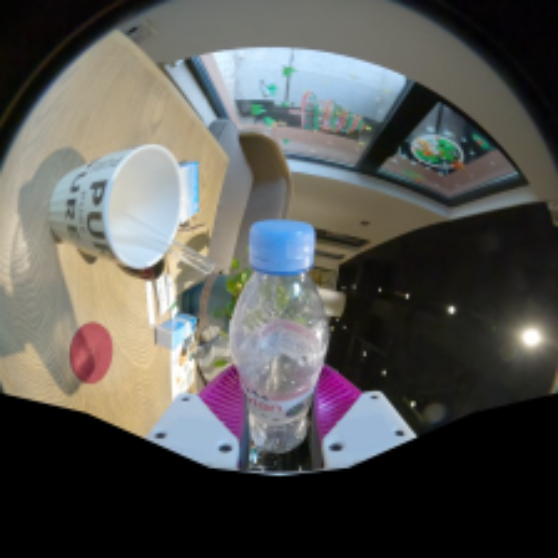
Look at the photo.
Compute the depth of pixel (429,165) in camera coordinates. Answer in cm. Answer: 107.9 cm
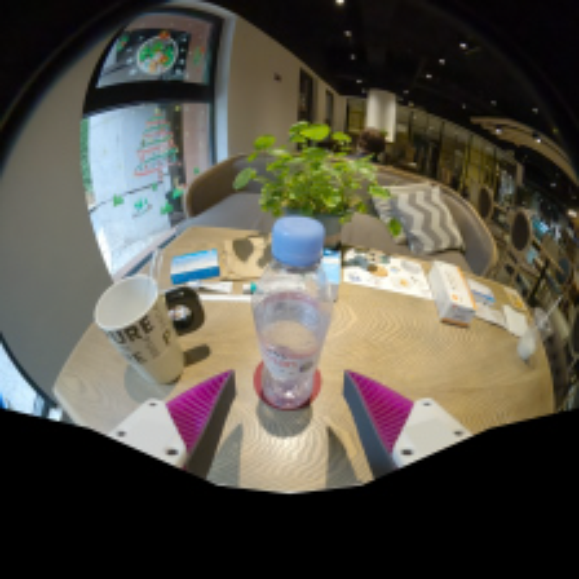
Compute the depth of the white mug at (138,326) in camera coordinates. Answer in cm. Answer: 18.8 cm
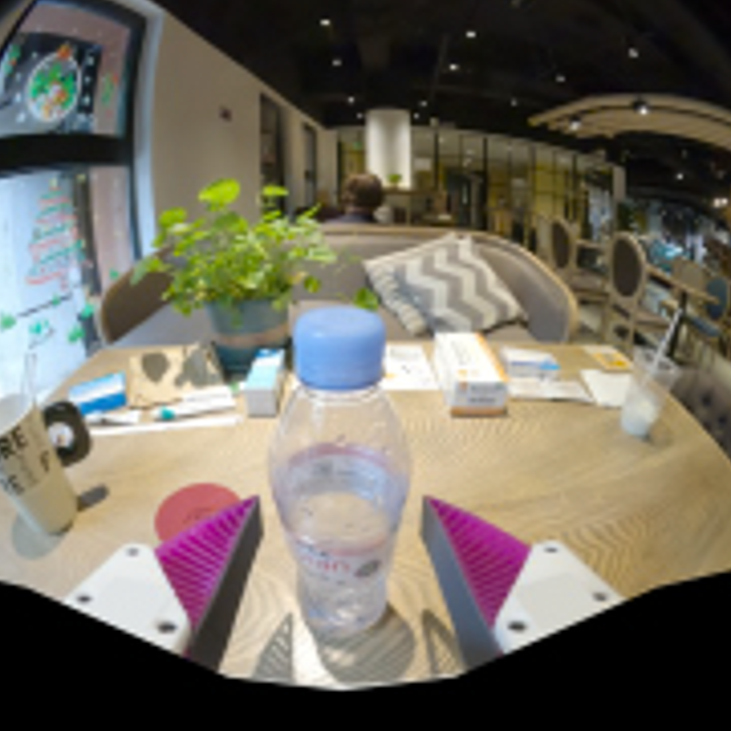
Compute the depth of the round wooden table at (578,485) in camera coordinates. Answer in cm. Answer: 32.3 cm
